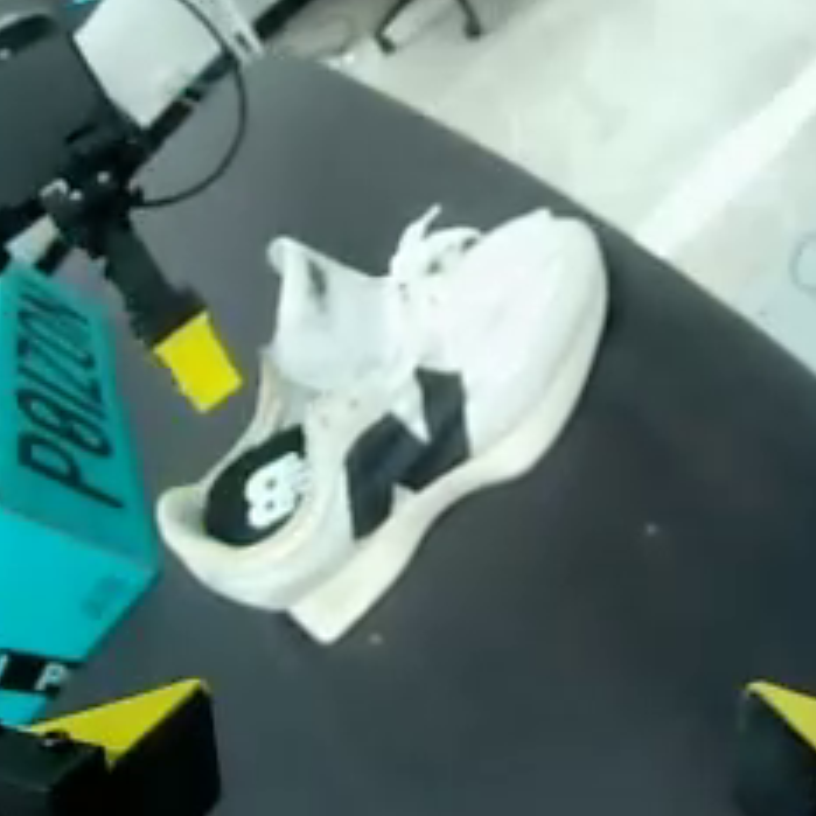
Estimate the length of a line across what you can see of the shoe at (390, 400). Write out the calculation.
Physical span ~ 24.2 cm
Edges: (296, 619), (465, 230)
Span in the image = sqrt((465 - 296)**2 + (619 - 230)**2) = 424 px
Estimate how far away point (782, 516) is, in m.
0.326
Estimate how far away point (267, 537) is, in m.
0.379
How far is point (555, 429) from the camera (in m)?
0.394
